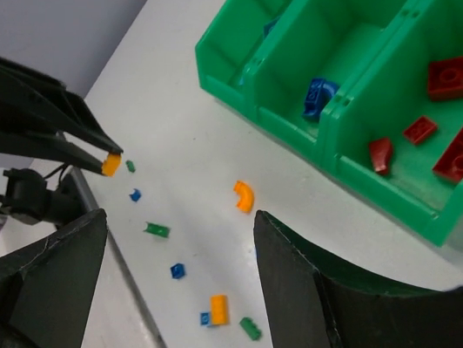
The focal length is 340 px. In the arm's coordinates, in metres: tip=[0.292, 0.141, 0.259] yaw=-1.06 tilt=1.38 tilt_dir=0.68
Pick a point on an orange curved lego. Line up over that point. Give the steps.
Orange curved lego: at (245, 202)
Where the gripper would land: (359, 282)
Error right in the picture ≈ -0.112 m
Error up in the picture ≈ 0.105 m
Picture right, in the arm's axes = (cos(yaw), sin(yaw)) = (cos(-1.06), sin(-1.06)) = (0.489, -0.872)
Picture up, in the arm's axes = (-sin(yaw), cos(yaw)) = (0.872, 0.489)
Move = error right · picture right + error up · picture up = -0.112 · (0.489, -0.872) + 0.105 · (0.872, 0.489) = (0.037, 0.149) m
Target = tip + move = (0.292, 0.141) + (0.037, 0.149) = (0.329, 0.290) m
Length of the move = √(0.037² + 0.149²) = 0.154 m
Lined up already (within 0.02 m)? 0.154 ≥ 0.02, so no
